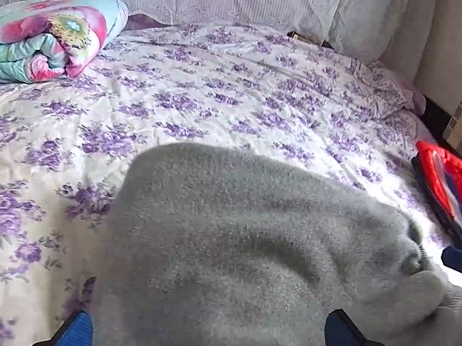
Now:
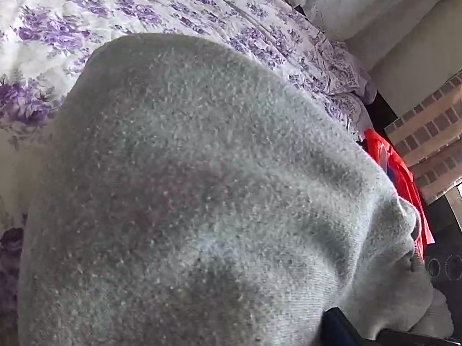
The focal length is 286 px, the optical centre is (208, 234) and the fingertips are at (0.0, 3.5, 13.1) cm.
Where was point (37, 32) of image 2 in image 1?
[95, 145]
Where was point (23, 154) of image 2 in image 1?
[100, 234]
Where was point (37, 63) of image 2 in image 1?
[100, 170]
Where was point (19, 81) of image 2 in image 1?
[90, 186]
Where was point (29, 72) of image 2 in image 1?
[96, 178]
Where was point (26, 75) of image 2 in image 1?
[94, 180]
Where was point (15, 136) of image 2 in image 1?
[92, 223]
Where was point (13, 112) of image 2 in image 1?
[90, 207]
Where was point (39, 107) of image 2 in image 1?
[107, 201]
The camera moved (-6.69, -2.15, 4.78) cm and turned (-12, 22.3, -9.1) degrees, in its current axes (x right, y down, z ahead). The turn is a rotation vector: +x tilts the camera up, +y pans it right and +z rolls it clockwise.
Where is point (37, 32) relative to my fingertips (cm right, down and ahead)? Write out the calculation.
Match in image 1: (95, 145)
Lens distortion: too large to triangulate
Depth ≈ 14.5 cm
Right of the camera ≈ -12.9 cm
Down from the camera ≈ -15.3 cm
From the fingertips = (right, down, depth) − fingertips = (-12.9, -15.3, 14.5) − (0.0, 3.5, 13.1) = (-12.9, -18.8, 1.4) cm
Between the fingers? no
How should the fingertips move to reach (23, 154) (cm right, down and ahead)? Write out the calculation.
Match in image 1: (100, 234)
Lens distortion: too large to triangulate
Depth ≈ 11.1 cm
Right of the camera ≈ -8.7 cm
Down from the camera ≈ -3.8 cm
From the fingertips = (right, down, depth) − fingertips = (-8.7, -3.8, 11.1) − (0.0, 3.5, 13.1) = (-8.7, -7.3, -2.0) cm
Between the fingers? no
